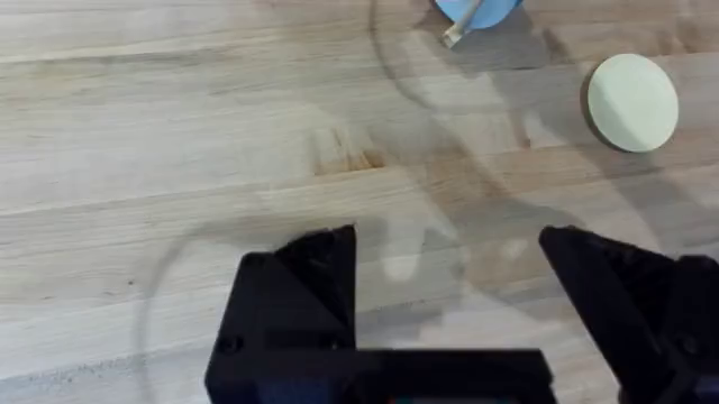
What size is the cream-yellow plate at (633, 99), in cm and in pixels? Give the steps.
Physical size ≈ 11.4 cm
Edge pixels: (633, 54), (633, 150)
Apparent size = 150 − 54 = 96 px
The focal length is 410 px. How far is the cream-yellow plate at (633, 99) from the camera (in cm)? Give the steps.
Distance from the camera = focal length × physical size / apparent size = 410 × 11.4 / 96 = 48.7 cm
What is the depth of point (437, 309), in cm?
40.9
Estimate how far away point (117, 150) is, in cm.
37.6
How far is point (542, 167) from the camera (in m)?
0.444
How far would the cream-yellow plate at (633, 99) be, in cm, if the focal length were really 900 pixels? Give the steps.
Distance from the camera = focal length × physical size / apparent size = 900 × 11.4 / 96 = 106.9 cm
